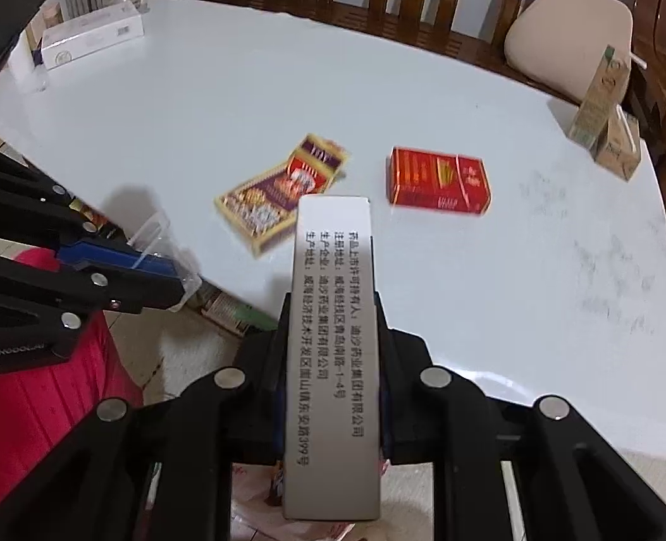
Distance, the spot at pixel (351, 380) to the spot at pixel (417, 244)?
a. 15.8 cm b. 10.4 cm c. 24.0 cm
c

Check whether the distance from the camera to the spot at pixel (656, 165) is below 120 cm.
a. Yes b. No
a

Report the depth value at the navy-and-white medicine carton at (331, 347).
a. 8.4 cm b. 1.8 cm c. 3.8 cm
a

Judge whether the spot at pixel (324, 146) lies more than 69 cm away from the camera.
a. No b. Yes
a

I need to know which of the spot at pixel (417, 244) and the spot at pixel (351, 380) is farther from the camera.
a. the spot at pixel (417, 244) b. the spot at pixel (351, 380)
a

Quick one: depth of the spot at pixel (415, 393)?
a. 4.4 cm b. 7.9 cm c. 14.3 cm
b

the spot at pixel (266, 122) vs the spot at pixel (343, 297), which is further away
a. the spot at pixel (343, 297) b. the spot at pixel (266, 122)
b

